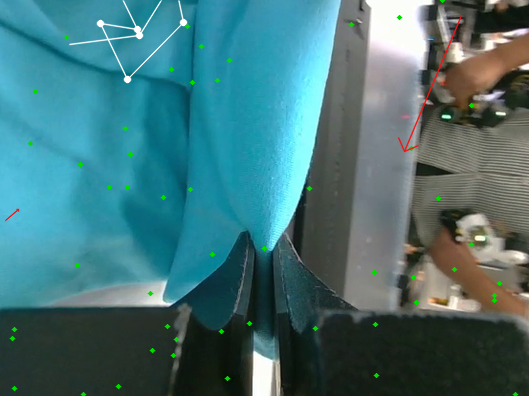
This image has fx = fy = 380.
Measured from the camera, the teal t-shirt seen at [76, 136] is 143 mm away.
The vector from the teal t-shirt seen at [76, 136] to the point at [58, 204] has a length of 27 mm.
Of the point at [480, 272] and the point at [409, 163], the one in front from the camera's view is the point at [409, 163].
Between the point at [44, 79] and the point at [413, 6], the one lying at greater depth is the point at [413, 6].
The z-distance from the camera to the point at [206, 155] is 166 mm.
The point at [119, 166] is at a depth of 160 mm.
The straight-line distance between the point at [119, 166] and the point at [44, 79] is 43 mm.
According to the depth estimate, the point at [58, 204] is 142 mm from the camera.
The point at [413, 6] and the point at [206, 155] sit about 631 mm from each other.
